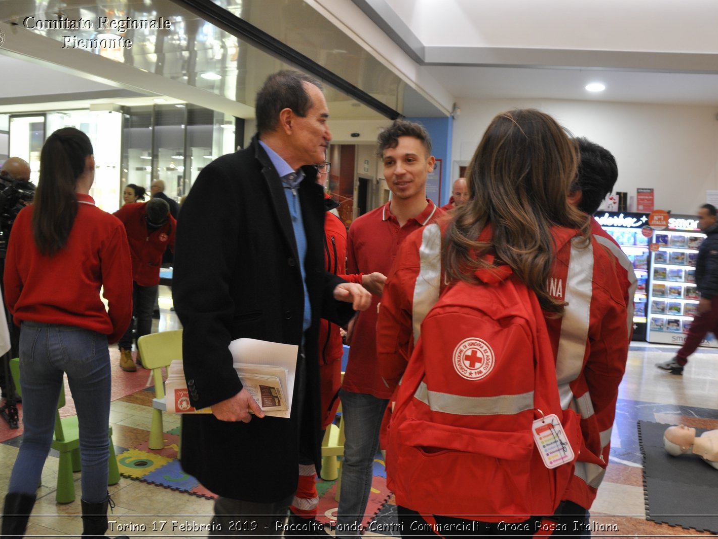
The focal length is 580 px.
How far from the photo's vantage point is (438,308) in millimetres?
1270

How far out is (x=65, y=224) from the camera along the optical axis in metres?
2.40

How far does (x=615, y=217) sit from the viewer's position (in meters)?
10.1

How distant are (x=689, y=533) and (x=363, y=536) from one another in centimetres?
182

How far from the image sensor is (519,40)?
7643 millimetres

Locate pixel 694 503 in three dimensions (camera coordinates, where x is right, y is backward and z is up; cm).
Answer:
(204, -351, -142)

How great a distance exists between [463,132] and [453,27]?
3333mm

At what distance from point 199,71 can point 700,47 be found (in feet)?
20.7

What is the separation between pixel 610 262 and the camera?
1426 mm

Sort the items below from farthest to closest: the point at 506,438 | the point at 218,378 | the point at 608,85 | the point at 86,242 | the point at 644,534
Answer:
the point at 608,85
the point at 644,534
the point at 86,242
the point at 218,378
the point at 506,438

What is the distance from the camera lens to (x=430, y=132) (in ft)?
34.0

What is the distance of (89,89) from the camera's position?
9.50 metres

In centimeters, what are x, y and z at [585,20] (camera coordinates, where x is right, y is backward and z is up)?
(290, -739, 319)

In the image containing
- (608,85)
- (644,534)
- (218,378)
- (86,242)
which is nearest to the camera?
(218,378)

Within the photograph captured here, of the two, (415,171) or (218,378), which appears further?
(415,171)

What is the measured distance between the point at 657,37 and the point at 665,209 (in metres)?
3.99

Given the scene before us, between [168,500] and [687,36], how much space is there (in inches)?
311

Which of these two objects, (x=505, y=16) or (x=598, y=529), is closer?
(x=598, y=529)

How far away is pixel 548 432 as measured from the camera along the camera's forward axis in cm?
122

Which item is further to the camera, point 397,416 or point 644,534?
point 644,534

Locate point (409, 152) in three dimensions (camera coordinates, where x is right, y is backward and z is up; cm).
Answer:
(22, -259, 52)

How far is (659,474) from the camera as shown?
398cm

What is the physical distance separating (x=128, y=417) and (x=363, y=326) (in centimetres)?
288
